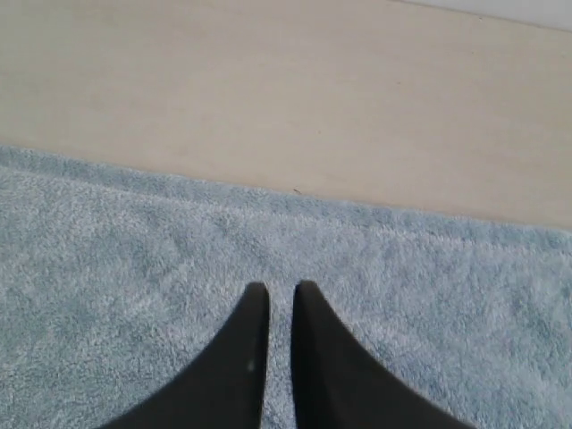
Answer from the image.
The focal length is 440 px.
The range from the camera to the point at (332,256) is 31 cm.
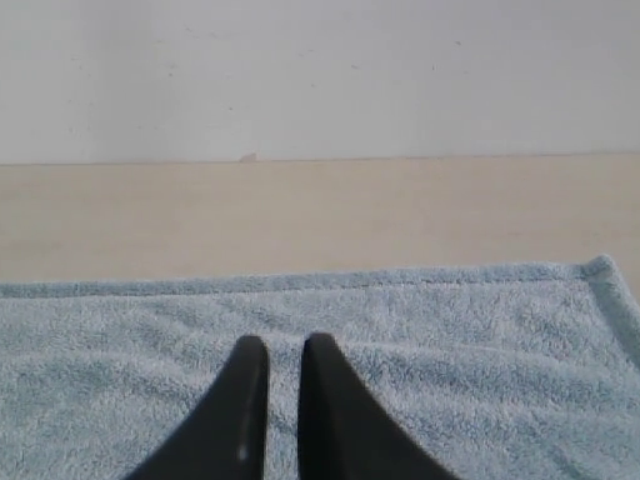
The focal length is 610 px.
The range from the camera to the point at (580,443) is 34 cm.
